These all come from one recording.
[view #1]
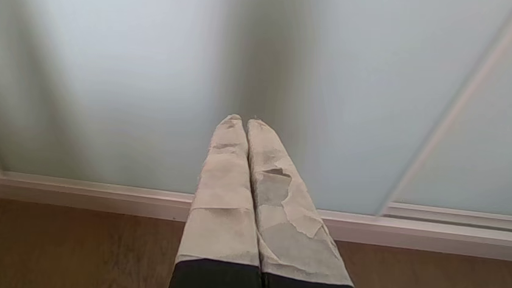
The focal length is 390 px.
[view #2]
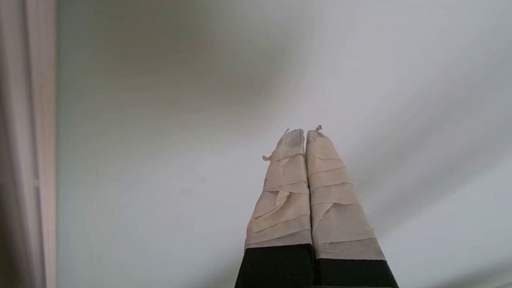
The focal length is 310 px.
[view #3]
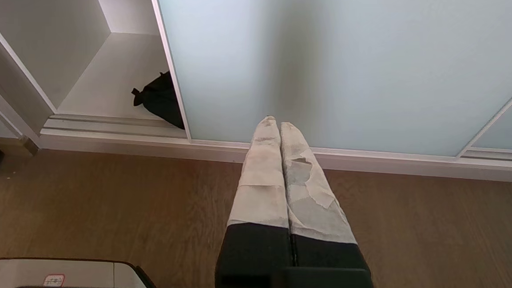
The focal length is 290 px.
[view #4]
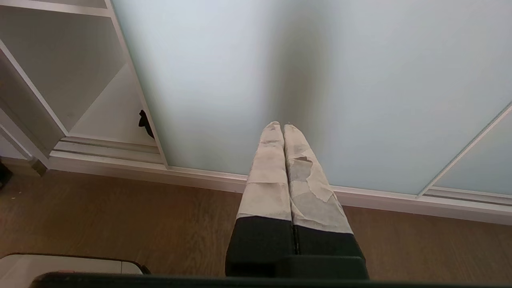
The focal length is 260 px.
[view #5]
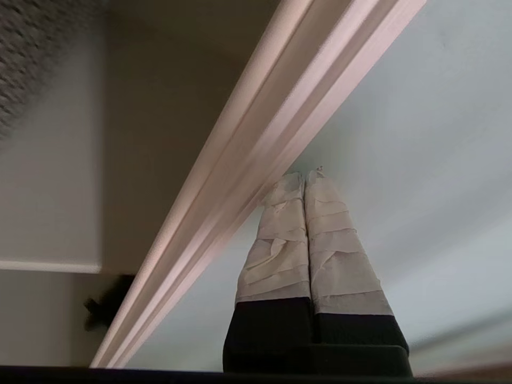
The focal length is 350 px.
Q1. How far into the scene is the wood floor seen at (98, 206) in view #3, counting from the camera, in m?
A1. 0.821

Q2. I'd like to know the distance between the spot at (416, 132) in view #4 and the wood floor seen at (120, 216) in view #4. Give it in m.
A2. 0.868

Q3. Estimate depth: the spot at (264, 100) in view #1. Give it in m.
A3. 0.633

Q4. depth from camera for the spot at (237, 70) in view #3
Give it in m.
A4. 0.670

